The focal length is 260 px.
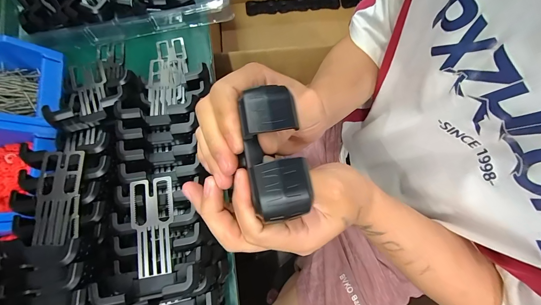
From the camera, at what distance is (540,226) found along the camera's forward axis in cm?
18.5

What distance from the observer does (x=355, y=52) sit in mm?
334

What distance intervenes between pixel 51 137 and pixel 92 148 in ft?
0.357

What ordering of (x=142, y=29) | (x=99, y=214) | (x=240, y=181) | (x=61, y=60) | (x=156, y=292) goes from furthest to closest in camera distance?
(x=142, y=29) → (x=61, y=60) → (x=99, y=214) → (x=156, y=292) → (x=240, y=181)

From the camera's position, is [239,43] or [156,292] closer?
[156,292]

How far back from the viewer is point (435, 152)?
0.845 ft

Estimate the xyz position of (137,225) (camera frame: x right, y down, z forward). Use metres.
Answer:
(-0.137, 0.075, 0.273)

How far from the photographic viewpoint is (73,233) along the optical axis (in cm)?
27.0

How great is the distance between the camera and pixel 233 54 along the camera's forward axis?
0.623 m

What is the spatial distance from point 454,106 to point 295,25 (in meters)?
0.854

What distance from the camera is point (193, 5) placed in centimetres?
42.4

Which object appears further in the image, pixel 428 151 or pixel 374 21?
pixel 374 21

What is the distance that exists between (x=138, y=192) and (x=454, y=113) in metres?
0.310

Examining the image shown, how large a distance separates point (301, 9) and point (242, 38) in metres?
0.236

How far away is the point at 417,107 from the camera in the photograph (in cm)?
26.5

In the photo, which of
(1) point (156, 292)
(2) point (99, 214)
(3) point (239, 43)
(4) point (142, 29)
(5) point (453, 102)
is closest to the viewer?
(5) point (453, 102)

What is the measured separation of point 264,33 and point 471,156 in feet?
2.853

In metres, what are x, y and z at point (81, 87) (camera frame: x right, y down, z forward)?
(-0.261, -0.090, 0.366)

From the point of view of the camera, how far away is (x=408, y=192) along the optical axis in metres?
0.318

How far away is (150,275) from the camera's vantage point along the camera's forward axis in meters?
0.263

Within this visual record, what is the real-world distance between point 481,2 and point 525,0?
27 millimetres

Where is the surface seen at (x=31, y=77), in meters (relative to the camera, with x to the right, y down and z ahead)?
(-0.359, -0.112, 0.397)

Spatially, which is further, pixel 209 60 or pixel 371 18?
pixel 209 60
